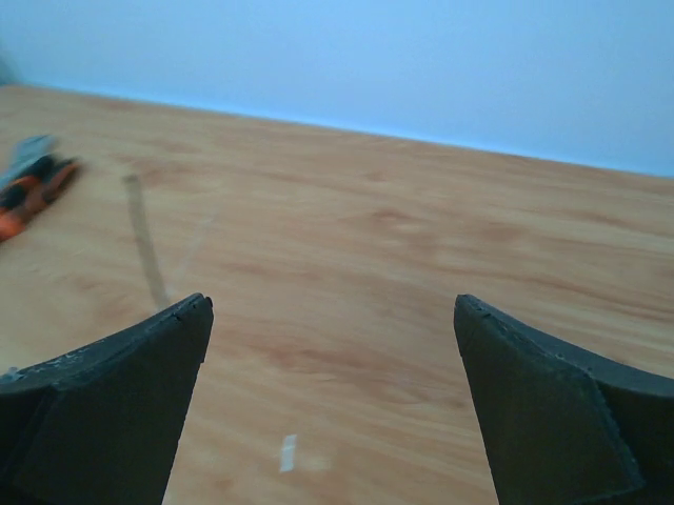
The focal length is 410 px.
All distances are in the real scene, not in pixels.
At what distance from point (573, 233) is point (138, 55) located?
0.651 m

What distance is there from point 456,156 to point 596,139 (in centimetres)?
16.6

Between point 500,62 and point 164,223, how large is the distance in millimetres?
426

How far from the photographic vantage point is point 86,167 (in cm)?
54.7

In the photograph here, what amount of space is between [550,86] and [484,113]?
0.077 metres

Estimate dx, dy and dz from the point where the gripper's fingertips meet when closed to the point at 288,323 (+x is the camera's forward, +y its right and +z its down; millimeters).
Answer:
(223, -35, 47)

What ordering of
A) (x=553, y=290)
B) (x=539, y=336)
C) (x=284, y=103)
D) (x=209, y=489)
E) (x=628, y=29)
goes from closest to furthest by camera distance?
1. (x=539, y=336)
2. (x=209, y=489)
3. (x=553, y=290)
4. (x=628, y=29)
5. (x=284, y=103)

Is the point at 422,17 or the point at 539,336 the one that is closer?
the point at 539,336

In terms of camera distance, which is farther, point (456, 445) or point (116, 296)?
point (116, 296)

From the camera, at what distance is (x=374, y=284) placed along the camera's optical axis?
1.297ft

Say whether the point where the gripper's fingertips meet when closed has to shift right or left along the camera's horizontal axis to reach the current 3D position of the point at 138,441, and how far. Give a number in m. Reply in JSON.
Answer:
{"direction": "left", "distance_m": 0.040}

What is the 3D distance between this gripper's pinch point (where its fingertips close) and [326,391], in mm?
202

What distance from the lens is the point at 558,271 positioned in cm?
39.3

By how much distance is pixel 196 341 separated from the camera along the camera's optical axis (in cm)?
13.7

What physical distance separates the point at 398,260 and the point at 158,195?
304 mm

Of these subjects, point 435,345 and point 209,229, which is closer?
point 435,345

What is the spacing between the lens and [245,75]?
588 millimetres

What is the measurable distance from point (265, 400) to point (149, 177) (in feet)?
1.134

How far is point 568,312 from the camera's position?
0.364 metres

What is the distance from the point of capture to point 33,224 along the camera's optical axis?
0.478 meters

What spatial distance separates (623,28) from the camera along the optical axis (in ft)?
1.331

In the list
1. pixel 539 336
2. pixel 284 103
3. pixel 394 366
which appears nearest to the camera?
pixel 539 336

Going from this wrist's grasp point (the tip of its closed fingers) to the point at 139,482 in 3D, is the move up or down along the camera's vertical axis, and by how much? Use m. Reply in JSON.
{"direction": "down", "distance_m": 0.037}

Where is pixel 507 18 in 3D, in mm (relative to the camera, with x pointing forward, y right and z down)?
(431, 184, -247)

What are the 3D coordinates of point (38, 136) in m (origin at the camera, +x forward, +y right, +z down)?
(0.577, -0.421, -0.162)

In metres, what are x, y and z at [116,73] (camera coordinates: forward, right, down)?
(0.666, -0.357, -0.290)

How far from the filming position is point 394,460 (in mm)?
293
